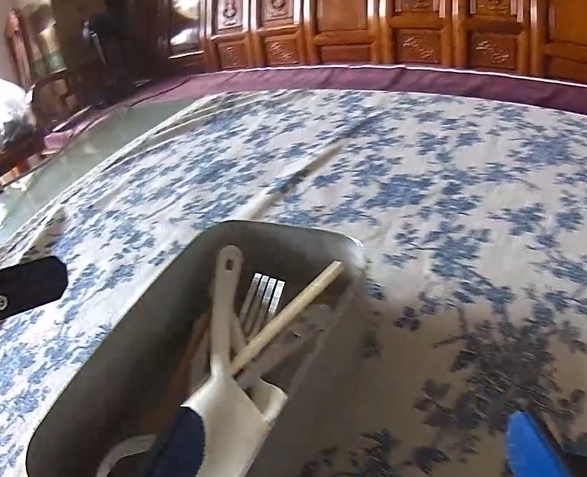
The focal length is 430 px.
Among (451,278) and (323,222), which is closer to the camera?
(451,278)

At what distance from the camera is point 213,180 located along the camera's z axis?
0.48 m

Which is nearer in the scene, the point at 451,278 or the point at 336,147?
the point at 451,278

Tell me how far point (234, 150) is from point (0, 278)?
1.411ft

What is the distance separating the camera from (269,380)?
0.24m

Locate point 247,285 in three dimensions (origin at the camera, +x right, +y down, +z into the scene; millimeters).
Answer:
(-33, 32, 302)

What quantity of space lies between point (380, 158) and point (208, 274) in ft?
0.79

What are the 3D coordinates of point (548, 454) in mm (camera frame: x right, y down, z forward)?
(54, 45, 72)

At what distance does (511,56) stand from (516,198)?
914mm

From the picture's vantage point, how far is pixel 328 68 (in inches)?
49.14

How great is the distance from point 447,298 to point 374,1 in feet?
3.92

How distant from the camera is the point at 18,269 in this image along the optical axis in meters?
0.15

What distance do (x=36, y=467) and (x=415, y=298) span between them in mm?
252

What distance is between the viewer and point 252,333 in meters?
0.25

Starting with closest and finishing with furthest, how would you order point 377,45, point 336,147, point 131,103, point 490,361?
point 490,361, point 336,147, point 377,45, point 131,103

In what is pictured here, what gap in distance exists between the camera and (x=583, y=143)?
16.27 inches

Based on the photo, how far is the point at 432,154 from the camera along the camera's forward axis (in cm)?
43.6

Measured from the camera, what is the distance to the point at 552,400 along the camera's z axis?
19.0 cm

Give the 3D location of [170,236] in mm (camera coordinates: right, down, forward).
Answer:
(-119, -5, 406)

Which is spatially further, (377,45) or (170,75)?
(170,75)

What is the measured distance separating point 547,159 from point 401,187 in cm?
16.8

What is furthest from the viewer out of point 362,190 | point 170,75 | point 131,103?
point 170,75

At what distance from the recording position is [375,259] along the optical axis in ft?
1.04
